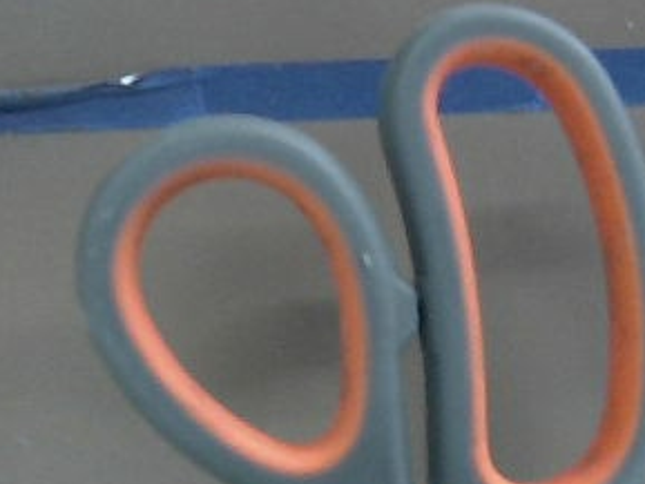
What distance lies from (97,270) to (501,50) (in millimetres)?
68

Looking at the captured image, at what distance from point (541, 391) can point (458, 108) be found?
52mm

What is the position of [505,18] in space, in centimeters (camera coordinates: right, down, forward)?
(2.7, -3.3, 15.8)

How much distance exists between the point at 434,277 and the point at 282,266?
4.1cm

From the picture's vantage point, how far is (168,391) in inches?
5.70

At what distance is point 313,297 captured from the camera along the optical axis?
0.181 meters

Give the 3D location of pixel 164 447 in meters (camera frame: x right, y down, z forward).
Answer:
(-0.028, 0.036, 0.179)

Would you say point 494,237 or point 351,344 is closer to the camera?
point 351,344

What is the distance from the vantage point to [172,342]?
0.179 meters

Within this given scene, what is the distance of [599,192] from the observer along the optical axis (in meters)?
0.160

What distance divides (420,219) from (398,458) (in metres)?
0.034

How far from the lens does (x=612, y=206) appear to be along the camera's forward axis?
0.158 m

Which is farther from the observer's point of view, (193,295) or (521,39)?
(193,295)

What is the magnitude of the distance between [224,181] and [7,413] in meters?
0.055

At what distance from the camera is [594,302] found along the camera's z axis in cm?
18.5

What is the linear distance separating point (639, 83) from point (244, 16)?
70 millimetres

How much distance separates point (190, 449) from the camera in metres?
0.143

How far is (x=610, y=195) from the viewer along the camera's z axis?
0.158 metres

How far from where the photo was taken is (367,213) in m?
0.146

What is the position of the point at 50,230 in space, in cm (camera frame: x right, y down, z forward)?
(-4.6, -0.2, 17.8)

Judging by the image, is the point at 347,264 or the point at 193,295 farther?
the point at 193,295
